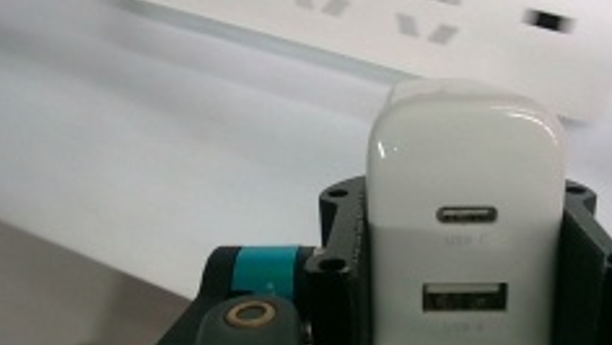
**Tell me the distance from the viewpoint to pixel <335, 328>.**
8.0 centimeters.

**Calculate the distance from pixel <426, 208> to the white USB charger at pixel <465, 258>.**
1.1 centimeters.

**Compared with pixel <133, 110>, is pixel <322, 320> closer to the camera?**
Yes.

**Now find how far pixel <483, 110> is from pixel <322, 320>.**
4.1 centimeters.

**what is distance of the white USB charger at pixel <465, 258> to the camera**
9.3 centimeters.

